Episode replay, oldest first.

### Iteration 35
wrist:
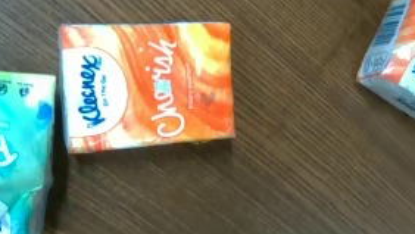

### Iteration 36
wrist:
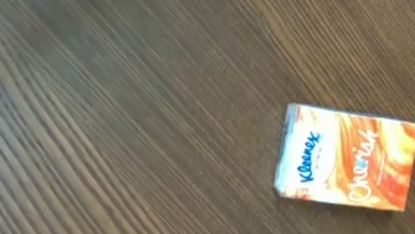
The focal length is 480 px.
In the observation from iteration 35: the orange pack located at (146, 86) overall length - 7.1cm
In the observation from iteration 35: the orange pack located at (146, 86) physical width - 5.0cm
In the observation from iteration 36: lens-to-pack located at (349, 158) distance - 26.6cm
